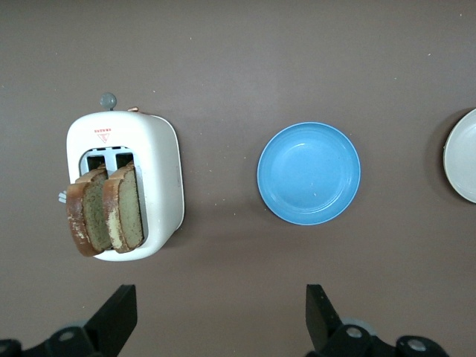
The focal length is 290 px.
If the white toaster were pushed directly toward the centre of the photo, which way would it move in the image, left or right? Answer: right
Counting pixel columns from the left edge, does the white toaster come before the middle column? Answer: yes
